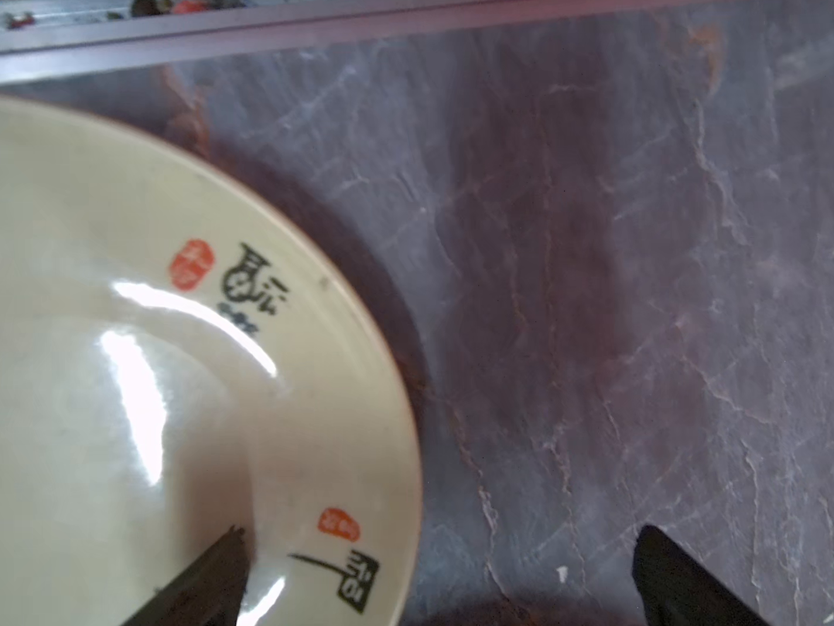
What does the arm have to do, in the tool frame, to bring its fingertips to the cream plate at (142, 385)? 0.069 m left, 0.036 m up and 0.013 m forward
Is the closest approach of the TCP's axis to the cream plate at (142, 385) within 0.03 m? Nope
